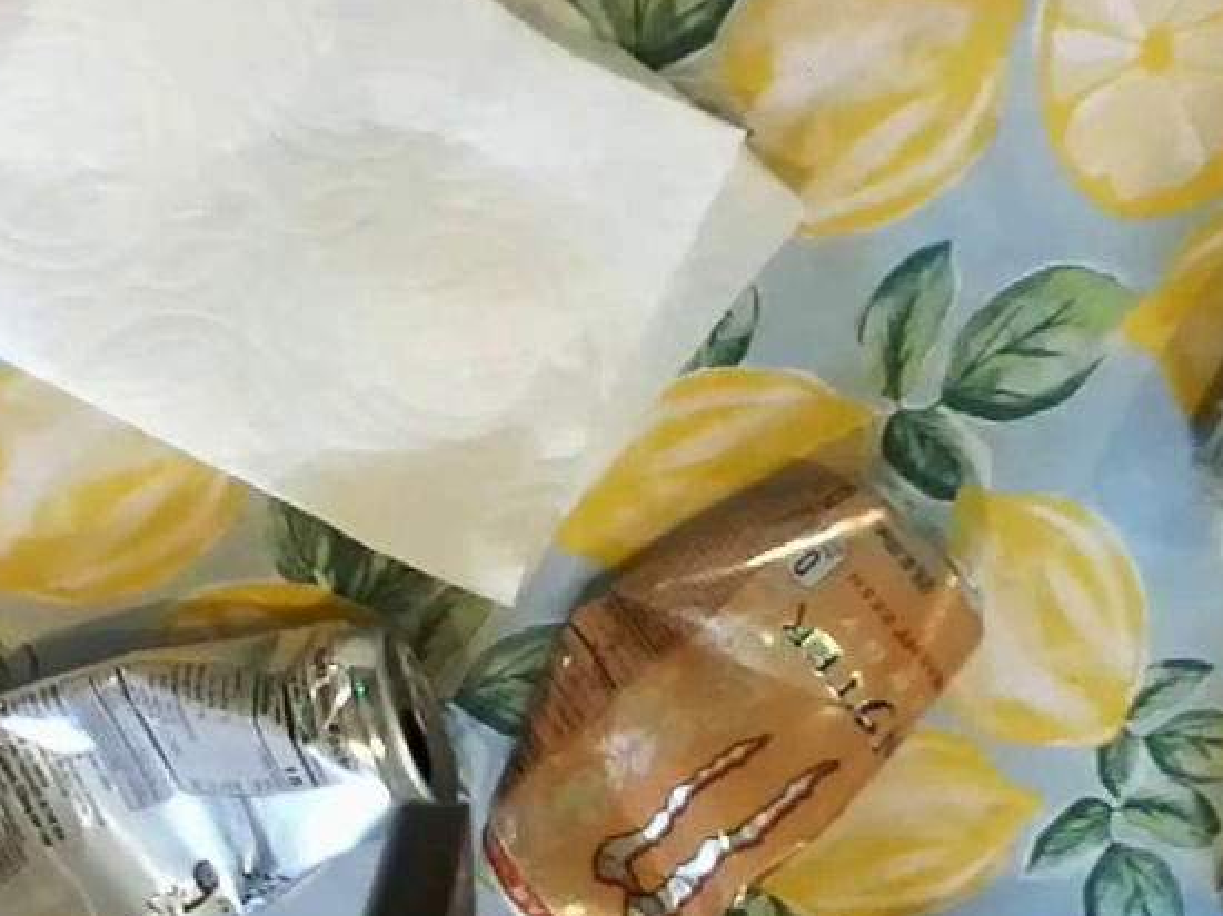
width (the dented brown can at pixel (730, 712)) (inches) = 3.5
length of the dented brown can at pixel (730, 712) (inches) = 5.6
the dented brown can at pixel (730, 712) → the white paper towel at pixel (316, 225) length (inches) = 6.3
